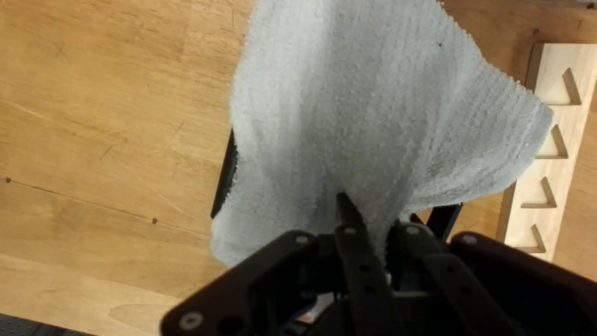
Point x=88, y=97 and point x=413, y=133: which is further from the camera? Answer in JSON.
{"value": "point x=88, y=97"}
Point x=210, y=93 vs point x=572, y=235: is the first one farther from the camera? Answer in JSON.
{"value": false}
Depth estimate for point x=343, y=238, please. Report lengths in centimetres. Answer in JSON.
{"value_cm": 11.4}
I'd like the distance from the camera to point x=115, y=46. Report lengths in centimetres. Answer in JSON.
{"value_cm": 28.5}
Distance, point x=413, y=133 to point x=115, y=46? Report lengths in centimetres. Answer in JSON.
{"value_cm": 26.2}
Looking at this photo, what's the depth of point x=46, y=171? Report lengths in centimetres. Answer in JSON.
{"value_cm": 31.2}
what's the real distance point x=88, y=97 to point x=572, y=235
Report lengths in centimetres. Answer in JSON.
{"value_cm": 48.3}
